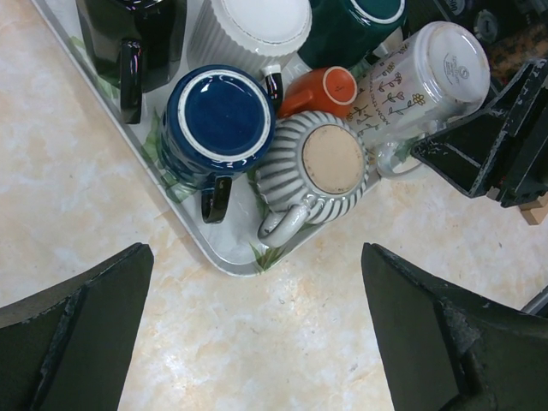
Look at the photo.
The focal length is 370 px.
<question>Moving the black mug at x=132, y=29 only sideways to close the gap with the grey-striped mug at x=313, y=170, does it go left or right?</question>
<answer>Right</answer>
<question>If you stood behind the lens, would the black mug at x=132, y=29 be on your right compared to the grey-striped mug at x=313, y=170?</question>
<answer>No</answer>
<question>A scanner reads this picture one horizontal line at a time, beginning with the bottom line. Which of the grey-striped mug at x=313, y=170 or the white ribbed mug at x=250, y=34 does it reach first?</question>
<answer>The grey-striped mug</answer>
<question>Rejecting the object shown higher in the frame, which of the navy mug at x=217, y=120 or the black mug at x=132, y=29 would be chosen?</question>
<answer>The navy mug</answer>
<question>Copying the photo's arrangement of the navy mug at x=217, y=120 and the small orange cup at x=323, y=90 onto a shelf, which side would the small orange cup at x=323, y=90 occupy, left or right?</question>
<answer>Right</answer>
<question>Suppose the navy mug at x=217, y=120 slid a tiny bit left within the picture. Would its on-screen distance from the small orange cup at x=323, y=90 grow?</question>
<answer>Yes</answer>
